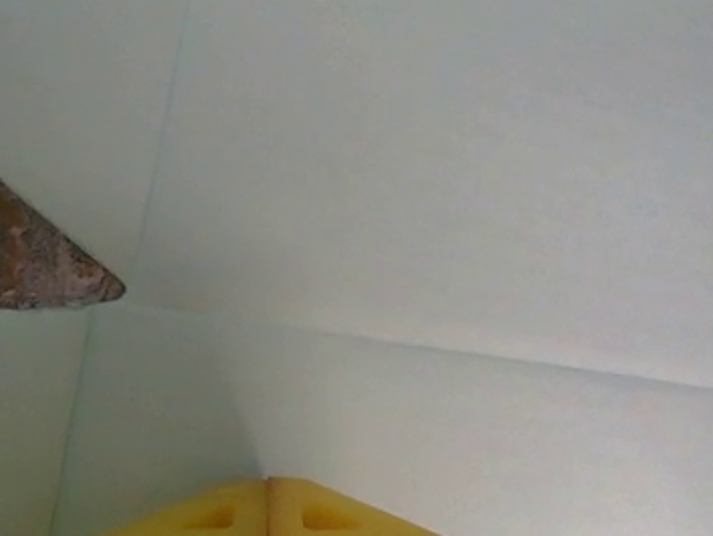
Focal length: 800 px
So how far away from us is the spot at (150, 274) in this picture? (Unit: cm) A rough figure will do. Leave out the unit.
9
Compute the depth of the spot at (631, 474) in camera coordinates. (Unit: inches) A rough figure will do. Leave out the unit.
5
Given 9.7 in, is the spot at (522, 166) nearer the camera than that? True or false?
true
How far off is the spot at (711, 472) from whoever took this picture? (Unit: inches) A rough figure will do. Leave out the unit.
5
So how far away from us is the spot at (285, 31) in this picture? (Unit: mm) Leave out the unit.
92
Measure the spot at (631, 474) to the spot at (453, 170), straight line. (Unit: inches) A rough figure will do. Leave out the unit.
2
